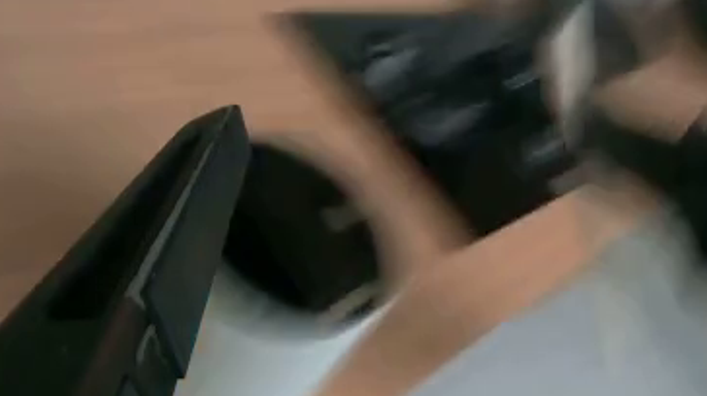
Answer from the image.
Straight-line distance, point (39, 243) to the holder near (294, 231): 22.9 cm.
In camera coordinates, point (344, 111) has a depth of 80.0 cm.
Judging by eye, the holder near (294, 231) is 35.9 cm from the camera.
The depth at point (82, 204) is 52.1 cm.
Relative to the camera, point (408, 363) sits at a depth of 60.3 cm.
